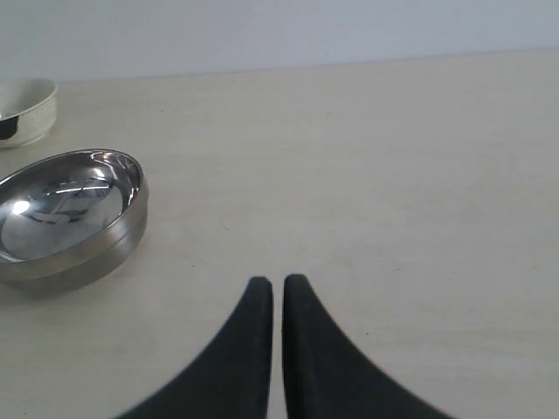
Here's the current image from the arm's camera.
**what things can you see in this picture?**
a shiny metal bowl, part of a white round container with a dark patch, a light tabletop, a pale wall and two dark gripper fingers.

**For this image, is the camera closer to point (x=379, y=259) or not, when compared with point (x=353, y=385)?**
No

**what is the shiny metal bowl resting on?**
it's resting on a light wood-look tabletop.

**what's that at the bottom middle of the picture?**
it's a pair of dark, pointed gripper fingers.

